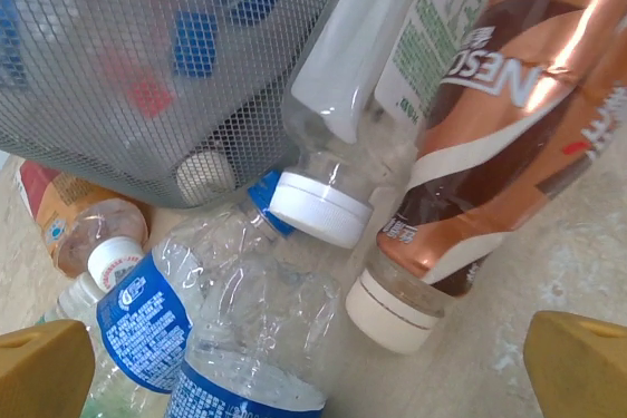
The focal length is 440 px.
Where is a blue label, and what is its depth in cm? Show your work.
Position in the image: (145, 326)
Edge pixels: (110, 353), (184, 307)
Span in pixels = √((184 - 110)² + (353 - 307)²) = 87 px
Actual span ≈ 4.1 cm
Distance = focal length × actual span / span in pixels = 440 × 4.1 / 87 = 20.7 cm
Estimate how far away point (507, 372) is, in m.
0.148
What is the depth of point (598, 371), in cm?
6.9
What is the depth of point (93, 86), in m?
0.161
